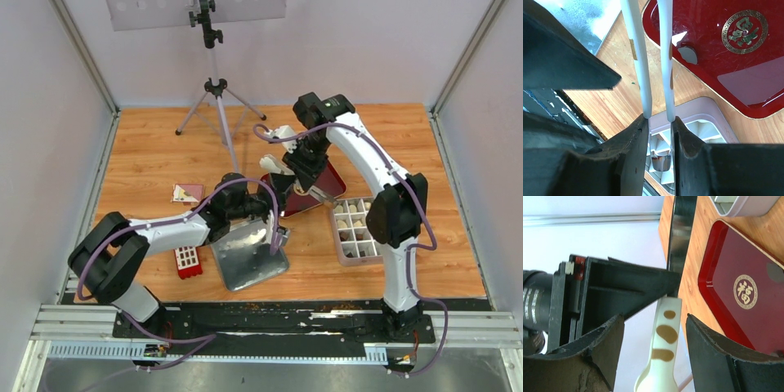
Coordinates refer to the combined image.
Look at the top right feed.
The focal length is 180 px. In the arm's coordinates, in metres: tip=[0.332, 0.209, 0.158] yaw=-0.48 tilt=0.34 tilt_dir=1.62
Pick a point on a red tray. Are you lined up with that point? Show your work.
Red tray: pixel (781, 61)
Going straight down, the gripper lands at: (678, 62)
Error right in the image ≈ 0.139 m
Error up in the image ≈ 0.005 m
Image right, in the arm's axes = (cos(yaw), sin(yaw)) = (cos(-0.48), sin(-0.48)) = (0.887, -0.462)
Image up, in the arm's axes = (-sin(yaw), cos(yaw)) = (0.462, 0.887)
Move = error right * image right + error up * image up = 0.139 * (0.887, -0.462) + 0.005 * (0.462, 0.887) = (0.126, -0.060) m
New position = tip + move = (0.332, 0.209) + (0.126, -0.060) = (0.458, 0.149) m
Length of the move = sqrt(0.126^2 + (-0.060)^2) = 0.140 m
Lined up (within 0.02 m)? 0.140 >= 0.02, so no
